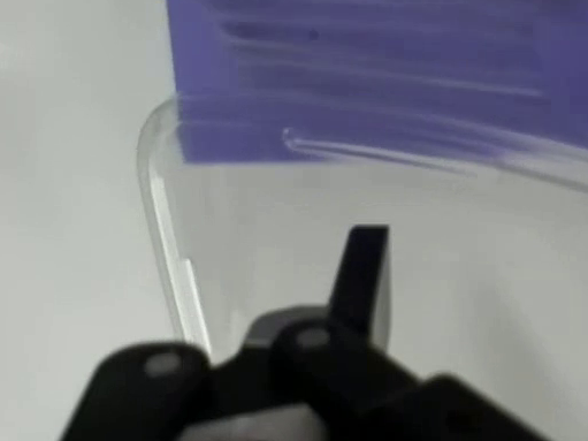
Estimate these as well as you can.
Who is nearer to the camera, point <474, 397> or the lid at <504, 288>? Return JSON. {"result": "point <474, 397>"}
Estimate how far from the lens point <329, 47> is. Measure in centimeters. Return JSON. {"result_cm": 23.1}
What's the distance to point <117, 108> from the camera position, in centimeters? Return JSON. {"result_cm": 30.4}
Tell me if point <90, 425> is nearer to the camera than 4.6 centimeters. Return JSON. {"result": false}
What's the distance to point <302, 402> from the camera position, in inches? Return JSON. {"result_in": 4.4}
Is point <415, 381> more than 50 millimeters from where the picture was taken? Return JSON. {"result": true}
